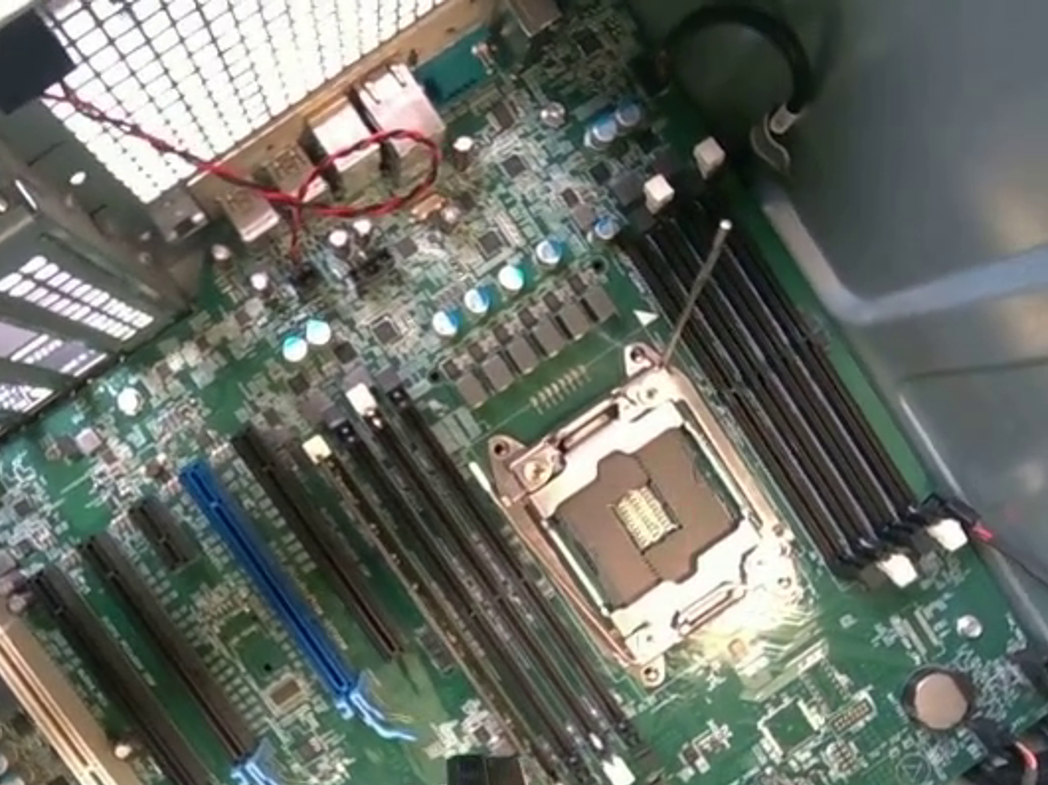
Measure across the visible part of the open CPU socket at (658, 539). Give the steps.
Real size ≈ 8.4 cm
Opposite edges: (579, 415), (711, 621)
Apparent size = sqrt((711 - 579)^2 + (621 - 415)^2) = 245 px
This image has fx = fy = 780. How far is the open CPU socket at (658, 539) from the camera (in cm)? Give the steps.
Distance = focal length * real size / apparent size = 780 * 8.4 / 245 = 26.7 cm
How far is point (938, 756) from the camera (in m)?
0.275
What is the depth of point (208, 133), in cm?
20.5
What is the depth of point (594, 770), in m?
0.265
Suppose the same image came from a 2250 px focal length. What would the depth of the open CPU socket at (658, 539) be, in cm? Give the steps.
Distance = focal length * real size / apparent size = 2250 * 8.4 / 245 = 77.1 cm
